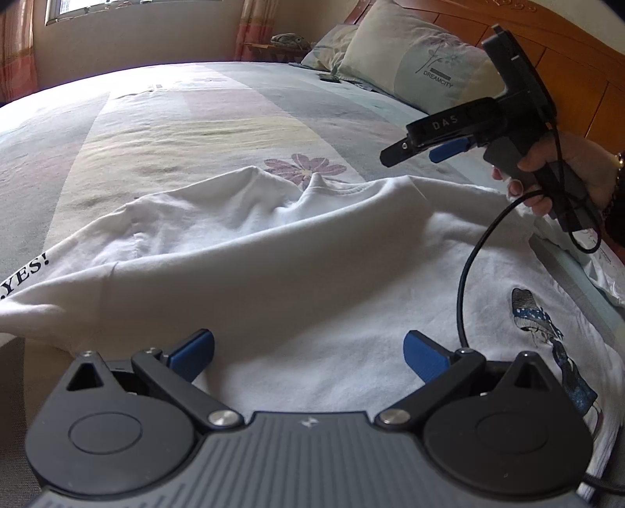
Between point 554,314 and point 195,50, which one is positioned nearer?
point 554,314

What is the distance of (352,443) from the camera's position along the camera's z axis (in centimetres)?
5.2

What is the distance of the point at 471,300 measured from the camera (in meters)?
0.221

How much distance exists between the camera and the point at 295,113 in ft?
1.579

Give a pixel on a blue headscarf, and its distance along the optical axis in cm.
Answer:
[532,314], 22.4 cm

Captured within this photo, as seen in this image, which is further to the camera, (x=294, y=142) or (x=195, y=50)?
(x=195, y=50)

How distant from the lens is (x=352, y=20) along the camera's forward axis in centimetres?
124.3

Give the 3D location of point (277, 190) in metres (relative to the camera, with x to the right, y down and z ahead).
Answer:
(-0.030, -0.067, 0.263)

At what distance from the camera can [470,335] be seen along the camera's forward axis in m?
0.193

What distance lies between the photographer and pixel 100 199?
219mm

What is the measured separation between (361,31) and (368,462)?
49.34 inches

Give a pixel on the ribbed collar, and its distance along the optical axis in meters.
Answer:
[319,187], 0.239 meters

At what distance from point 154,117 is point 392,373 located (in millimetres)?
476

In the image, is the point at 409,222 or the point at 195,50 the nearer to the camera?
the point at 409,222

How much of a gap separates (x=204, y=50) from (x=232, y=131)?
6.763ft

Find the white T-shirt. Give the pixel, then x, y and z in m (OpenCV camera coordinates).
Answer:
(296,265), at (-0.009, 0.001, 0.197)

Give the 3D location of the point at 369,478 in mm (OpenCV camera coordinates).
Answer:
(11, 40, 43)

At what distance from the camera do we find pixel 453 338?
0.189 metres

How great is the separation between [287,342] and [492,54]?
0.899 feet

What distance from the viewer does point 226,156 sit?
0.323 meters

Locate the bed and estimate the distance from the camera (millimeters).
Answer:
(164, 128), 352 millimeters
